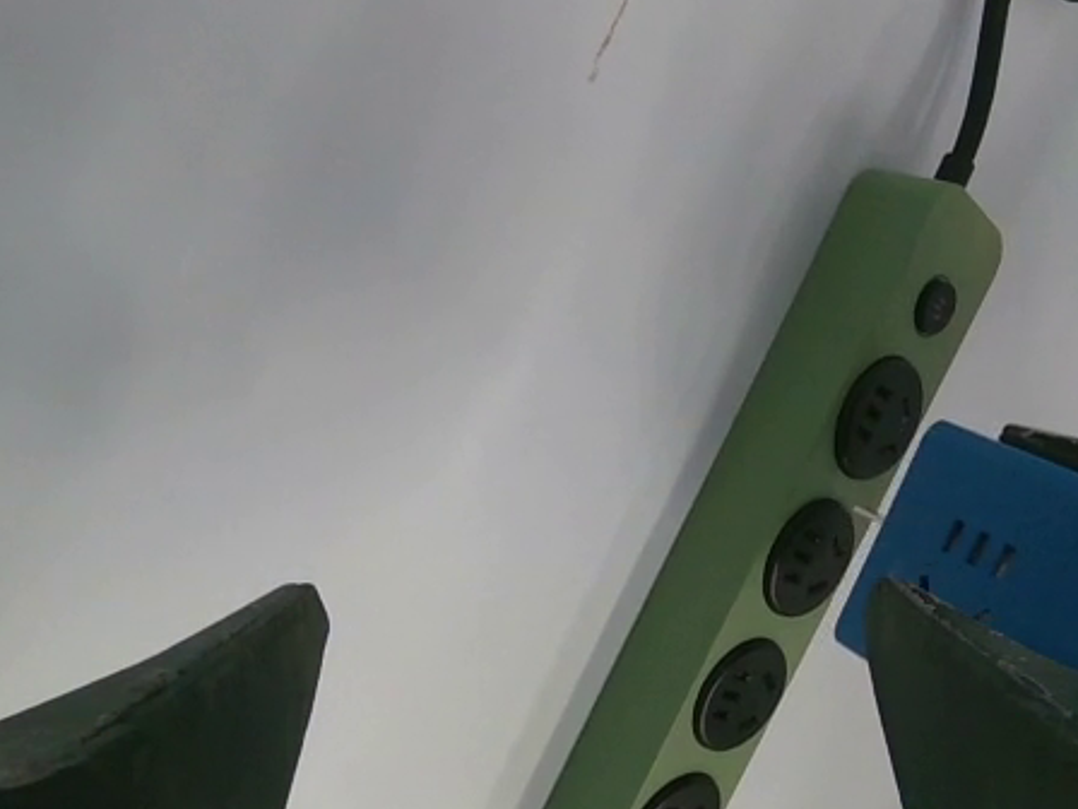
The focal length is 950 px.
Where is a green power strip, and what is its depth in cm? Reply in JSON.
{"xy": [905, 268], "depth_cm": 24.8}
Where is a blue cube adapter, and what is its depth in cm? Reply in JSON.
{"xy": [1069, 564], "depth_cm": 19.6}
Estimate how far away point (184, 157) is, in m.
0.157
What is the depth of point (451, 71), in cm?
18.0
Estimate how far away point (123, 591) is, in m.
0.175
